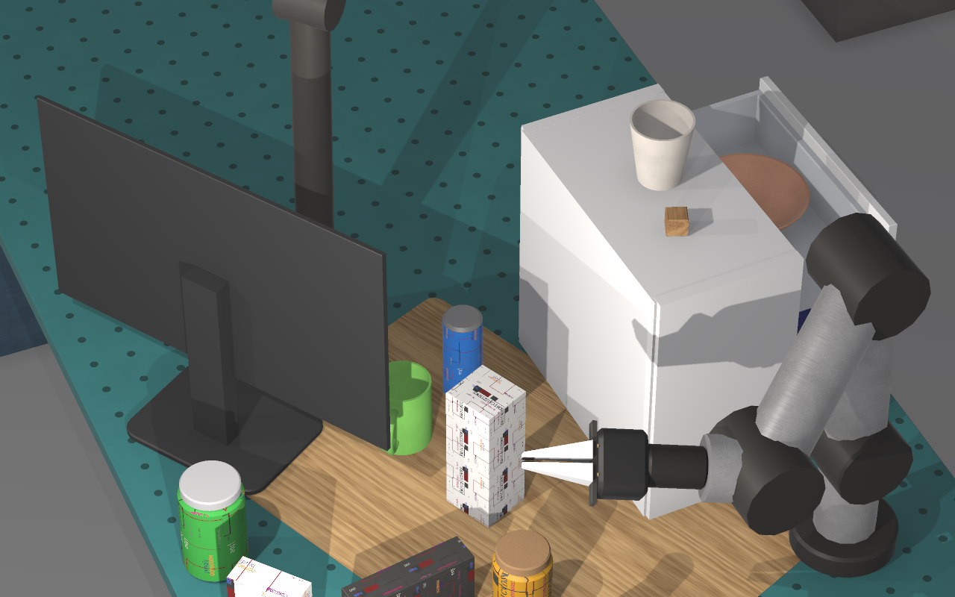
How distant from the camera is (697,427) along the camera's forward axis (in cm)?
408.0

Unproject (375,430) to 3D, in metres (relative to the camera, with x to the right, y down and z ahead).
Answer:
(-0.128, 0.166, 4.074)

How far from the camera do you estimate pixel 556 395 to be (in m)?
4.321

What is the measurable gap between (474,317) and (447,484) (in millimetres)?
231

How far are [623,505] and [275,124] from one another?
0.910 metres

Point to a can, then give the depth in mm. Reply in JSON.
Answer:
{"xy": [461, 344], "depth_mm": 4236}

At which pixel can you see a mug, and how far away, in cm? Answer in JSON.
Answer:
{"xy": [409, 407], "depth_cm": 418.2}

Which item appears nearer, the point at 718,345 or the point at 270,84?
the point at 718,345

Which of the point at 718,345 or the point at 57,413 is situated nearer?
the point at 718,345

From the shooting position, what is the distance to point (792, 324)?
403.5 cm

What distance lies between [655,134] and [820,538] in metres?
0.548

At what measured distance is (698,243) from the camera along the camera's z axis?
3.987 meters

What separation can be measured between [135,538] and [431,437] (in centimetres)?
110.1

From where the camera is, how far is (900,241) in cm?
576.0

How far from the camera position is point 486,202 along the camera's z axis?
4612 millimetres

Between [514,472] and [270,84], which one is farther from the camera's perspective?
[270,84]

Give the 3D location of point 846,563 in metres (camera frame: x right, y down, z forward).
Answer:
(0.461, 0.331, 4.056)

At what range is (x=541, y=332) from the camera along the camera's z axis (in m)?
4.306

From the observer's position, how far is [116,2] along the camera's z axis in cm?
495.7
